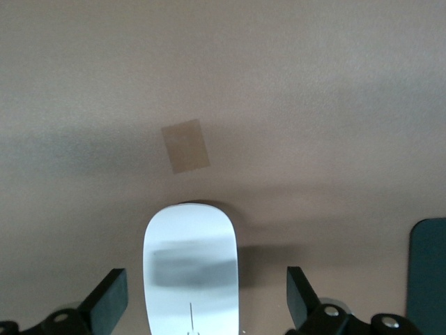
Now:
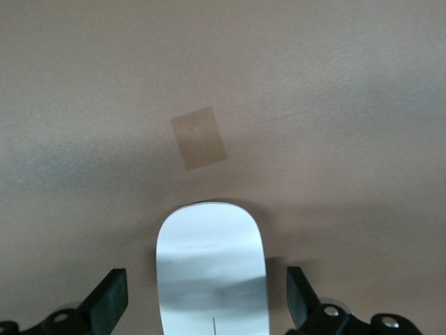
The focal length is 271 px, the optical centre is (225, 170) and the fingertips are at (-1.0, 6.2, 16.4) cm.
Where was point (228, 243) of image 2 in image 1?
[206, 239]
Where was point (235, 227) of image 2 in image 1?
[213, 226]
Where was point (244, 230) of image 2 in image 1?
[221, 229]
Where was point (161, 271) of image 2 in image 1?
[147, 261]
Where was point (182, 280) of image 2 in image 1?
[164, 268]
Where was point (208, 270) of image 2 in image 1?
[188, 262]
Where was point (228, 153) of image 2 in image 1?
[212, 160]
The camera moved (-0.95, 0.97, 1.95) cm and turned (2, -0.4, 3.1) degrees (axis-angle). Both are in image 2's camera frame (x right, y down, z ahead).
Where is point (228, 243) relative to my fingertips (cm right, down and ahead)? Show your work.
Match in image 1: (206, 239)
Lens distortion: small
With the camera's turn undone = (206, 239) rotated by (-2, 0.4, -3.1) degrees = (212, 250)
Parallax in x = 212 - 228 = -16 px
Pixels from centre = 212 - 225 = -13 px
Depth = (focal length * move right - pixels from centre * move ahead) / parallax = (271 * (-0.95) - (-13) * 1.95) / (-16) = (-257.45 - (-25.35)) / (-16) = -232.1 / (-16) = 14.5 cm
Right of the camera = (x - centre x) * depth / focal length = (228 - 225) * 14.5 / 271 = 0.2 cm
Down from the camera = (y - centre y) * depth / focal length = (243 - 170) * 14.5 / 271 = 3.9 cm
From the fingertips = (right, down, depth) - fingertips = (0.2, 3.9, 14.5) - (-1.0, 6.2, 16.4) = (1.2, -2.3, -1.9) cm
Between the fingers? no
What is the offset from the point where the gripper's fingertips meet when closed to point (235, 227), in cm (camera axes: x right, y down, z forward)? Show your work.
Match in image 1: (213, 226)
Lens distortion: small
With the camera's turn undone = (213, 226) rotated by (-2, 0.4, -3.1) degrees = (218, 236)
Parallax in x = 218 - 235 = -17 px
Pixels from centre = 218 - 225 = -7 px
Depth = (focal length * move right - pixels from centre * move ahead) / parallax = (271 * (-0.95) - (-7) * 1.95) / (-17) = (-257.45 - (-13.65)) / (-17) = -243.8 / (-17) = 14.3 cm
Right of the camera = (x - centre x) * depth / focal length = (235 - 225) * 14.3 / 271 = 0.5 cm
Down from the camera = (y - centre y) * depth / focal length = (227 - 170) * 14.3 / 271 = 3.0 cm
From the fingertips = (right, down, depth) - fingertips = (0.5, 3.0, 14.3) - (-1.0, 6.2, 16.4) = (1.5, -3.2, -2.1) cm
Between the fingers? no
